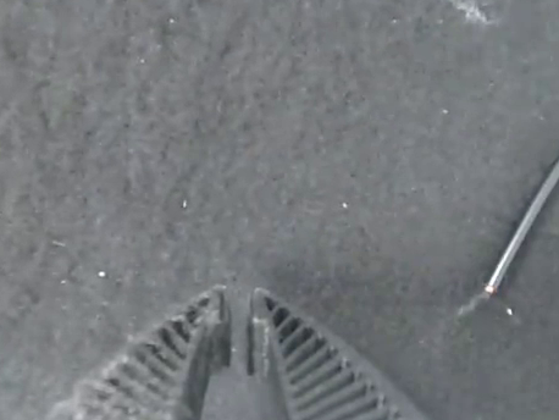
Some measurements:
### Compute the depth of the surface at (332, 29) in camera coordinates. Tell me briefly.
About 5.7 inches.

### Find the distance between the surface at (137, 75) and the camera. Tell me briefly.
5.8 inches from the camera.

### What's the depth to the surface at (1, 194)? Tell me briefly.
About 5.7 inches from the camera.

